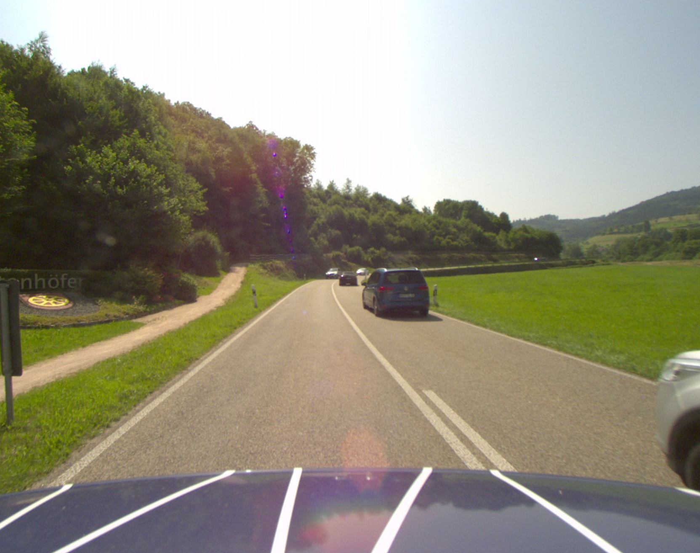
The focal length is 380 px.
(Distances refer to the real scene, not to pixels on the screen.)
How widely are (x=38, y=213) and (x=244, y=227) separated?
40698 millimetres

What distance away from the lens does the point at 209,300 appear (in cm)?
2060

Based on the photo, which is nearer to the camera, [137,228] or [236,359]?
[236,359]

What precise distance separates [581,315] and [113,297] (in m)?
19.6

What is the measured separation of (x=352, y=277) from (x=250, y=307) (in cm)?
2143

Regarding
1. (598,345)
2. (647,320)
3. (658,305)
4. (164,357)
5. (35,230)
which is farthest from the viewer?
(658,305)

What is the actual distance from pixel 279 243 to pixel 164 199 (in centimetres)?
5460

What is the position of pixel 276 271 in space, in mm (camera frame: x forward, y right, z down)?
(49404, -10001, -630)

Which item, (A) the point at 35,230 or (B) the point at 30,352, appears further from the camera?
(A) the point at 35,230

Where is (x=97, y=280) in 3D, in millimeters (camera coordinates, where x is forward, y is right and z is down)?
(14483, -10494, 173)

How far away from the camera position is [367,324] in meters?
11.9

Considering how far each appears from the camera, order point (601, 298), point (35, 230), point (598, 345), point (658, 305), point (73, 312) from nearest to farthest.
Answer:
point (598, 345)
point (73, 312)
point (35, 230)
point (658, 305)
point (601, 298)

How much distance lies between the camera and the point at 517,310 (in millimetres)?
19620

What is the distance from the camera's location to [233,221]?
5622 cm

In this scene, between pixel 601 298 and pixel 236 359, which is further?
pixel 601 298

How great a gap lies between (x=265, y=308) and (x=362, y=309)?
14.2 ft

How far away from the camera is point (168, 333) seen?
10974 mm

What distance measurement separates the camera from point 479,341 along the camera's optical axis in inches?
366

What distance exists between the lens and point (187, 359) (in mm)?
7177

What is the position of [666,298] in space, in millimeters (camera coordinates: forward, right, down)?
(23355, 16768, 1174)

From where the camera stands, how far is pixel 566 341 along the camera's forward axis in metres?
10.2

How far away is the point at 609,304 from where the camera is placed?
22.0 metres

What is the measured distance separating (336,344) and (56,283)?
12.5m
